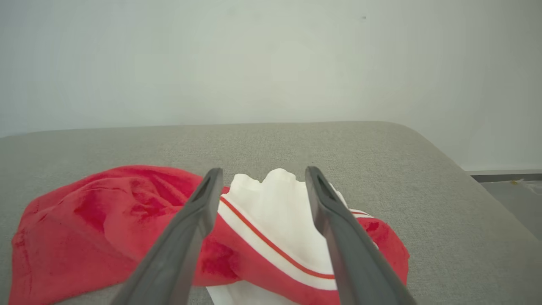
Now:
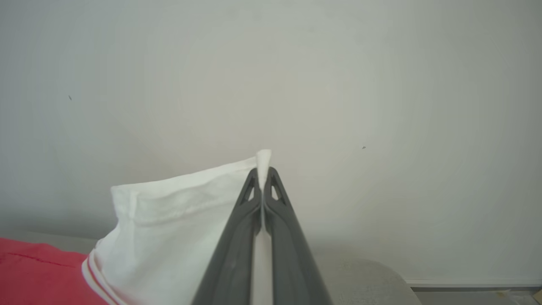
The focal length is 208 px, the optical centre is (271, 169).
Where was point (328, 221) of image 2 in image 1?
[336, 102]
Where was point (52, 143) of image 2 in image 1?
[98, 53]
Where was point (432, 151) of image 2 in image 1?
[418, 14]
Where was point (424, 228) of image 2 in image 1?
[423, 102]
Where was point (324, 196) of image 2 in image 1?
[329, 74]
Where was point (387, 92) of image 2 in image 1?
out of view
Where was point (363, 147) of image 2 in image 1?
[358, 16]
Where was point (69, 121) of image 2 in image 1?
[111, 27]
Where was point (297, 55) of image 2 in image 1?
out of view
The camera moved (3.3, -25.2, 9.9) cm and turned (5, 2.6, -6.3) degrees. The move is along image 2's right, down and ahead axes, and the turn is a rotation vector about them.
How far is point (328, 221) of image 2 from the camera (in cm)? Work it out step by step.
In image 1: (336, 102)
Lens distortion: small
Corrected for the turn = (336, 102) rotated by (-5, -2.6, 6.3) degrees = (330, 129)
Parallax in y = 129 - 221 = -92 px
Pixels from centre = 129 - 169 = -40 px
Depth = (focal length * move down - pixels from centre * move ahead) / parallax = (208 * (-25.2) - (-40) * 9.9) / (-92) = (-5241.6 - (-396)) / (-92) = -4845.6 / (-92) = 52.7 cm
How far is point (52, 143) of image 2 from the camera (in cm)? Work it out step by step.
In image 1: (98, 53)
Lens distortion: too large to triangulate
Depth: about 43.2 cm
